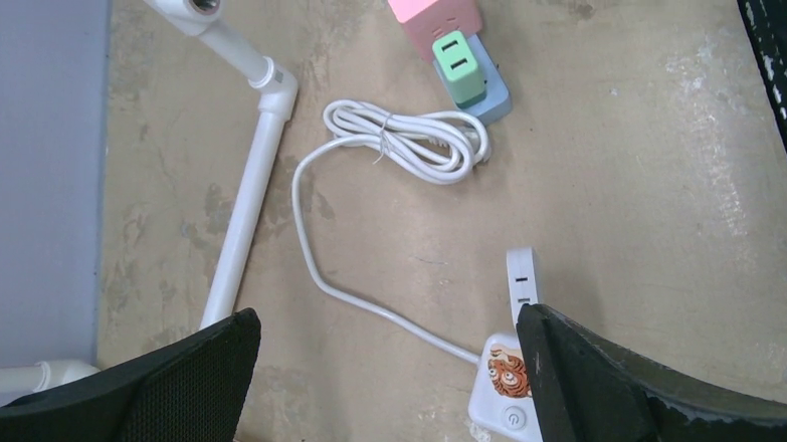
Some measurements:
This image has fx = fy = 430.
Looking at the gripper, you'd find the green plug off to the right in this shot.
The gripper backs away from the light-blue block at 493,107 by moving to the left.
